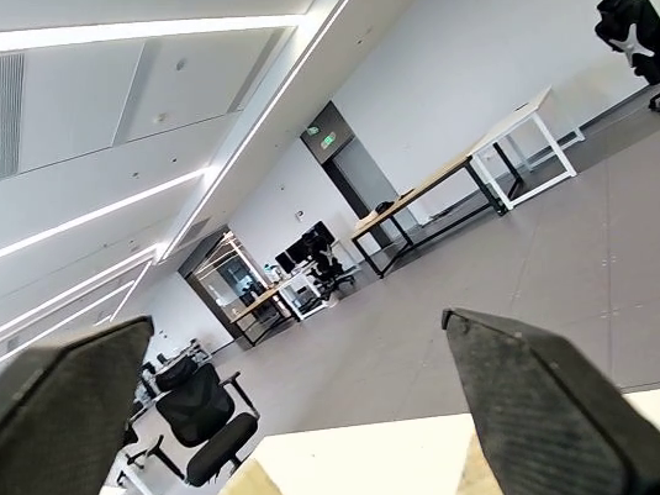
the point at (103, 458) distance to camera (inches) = 2.6
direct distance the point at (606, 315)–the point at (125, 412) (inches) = 73.1
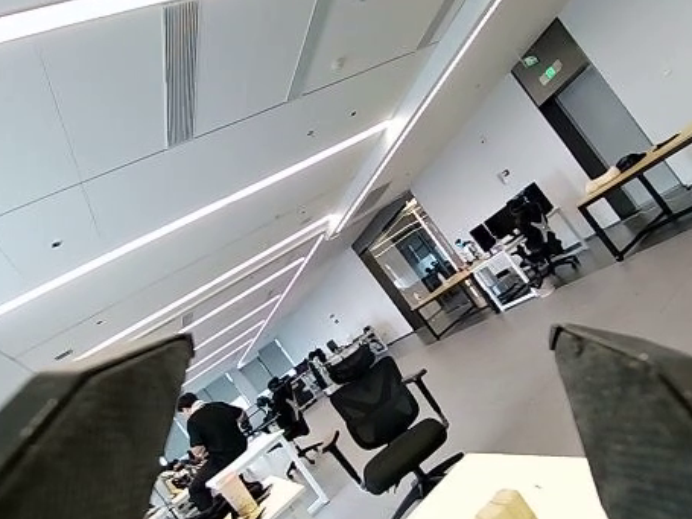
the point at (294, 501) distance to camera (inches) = 58.0
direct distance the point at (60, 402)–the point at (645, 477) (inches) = 3.4
